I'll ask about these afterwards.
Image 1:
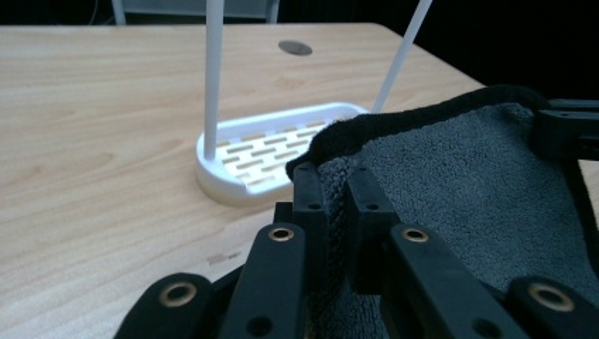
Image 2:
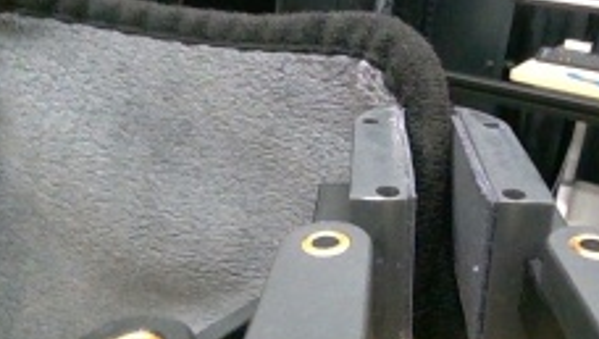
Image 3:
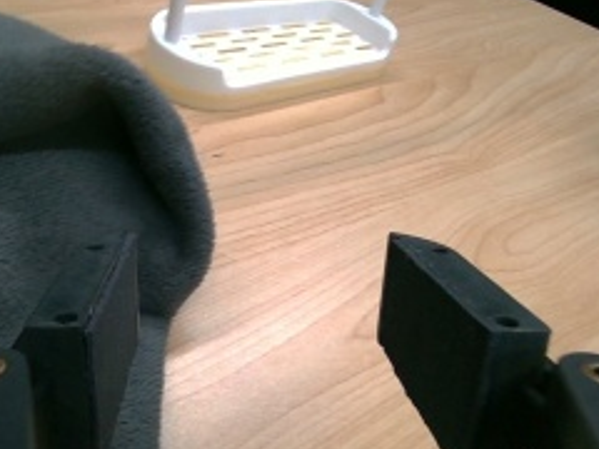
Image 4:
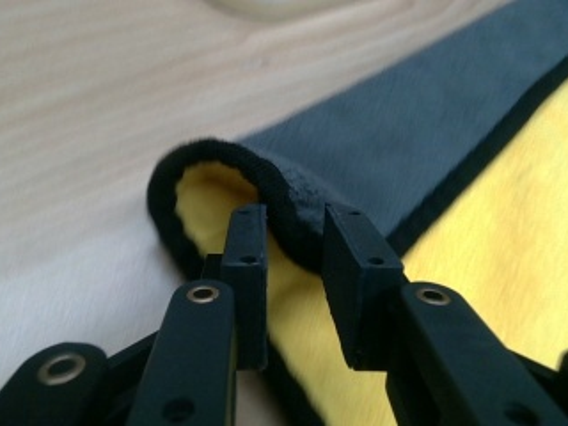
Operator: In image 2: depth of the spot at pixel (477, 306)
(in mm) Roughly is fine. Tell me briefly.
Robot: I'd say 82 mm.
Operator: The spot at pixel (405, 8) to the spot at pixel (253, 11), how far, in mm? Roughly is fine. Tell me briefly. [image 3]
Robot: It comes to 193 mm.
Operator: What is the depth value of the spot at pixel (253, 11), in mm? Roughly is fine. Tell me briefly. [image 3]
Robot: Roughly 328 mm from the viewpoint.
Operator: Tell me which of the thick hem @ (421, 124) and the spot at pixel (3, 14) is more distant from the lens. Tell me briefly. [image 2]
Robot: The farther one is the spot at pixel (3, 14).
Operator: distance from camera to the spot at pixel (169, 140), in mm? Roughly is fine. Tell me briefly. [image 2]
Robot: It's about 144 mm away.
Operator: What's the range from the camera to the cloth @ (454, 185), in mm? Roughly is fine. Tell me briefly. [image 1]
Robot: I'd estimate 140 mm.
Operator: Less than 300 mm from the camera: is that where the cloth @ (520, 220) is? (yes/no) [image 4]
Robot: yes
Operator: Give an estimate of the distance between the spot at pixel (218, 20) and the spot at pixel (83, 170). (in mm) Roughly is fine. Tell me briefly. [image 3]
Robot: Close to 200 mm.
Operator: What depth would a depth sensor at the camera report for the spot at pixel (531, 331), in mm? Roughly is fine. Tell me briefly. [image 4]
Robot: 145 mm or so.
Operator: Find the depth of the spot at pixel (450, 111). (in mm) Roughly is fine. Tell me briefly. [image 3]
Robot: Looks like 347 mm.
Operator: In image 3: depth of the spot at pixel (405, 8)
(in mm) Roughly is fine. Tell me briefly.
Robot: Depth: 476 mm.
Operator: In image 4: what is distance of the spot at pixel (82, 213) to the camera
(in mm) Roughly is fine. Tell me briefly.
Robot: About 129 mm.
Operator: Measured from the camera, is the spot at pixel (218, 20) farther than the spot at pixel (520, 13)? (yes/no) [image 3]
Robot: no
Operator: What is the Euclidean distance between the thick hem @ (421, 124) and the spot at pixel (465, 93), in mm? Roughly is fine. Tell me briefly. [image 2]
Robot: About 1026 mm apart.
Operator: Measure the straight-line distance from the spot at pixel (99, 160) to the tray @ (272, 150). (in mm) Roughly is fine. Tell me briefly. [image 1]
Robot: ~126 mm
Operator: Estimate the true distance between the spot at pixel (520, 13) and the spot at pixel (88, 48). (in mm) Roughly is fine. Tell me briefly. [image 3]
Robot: It's about 508 mm.
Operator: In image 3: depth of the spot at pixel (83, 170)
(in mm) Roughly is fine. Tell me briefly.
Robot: That's 143 mm.
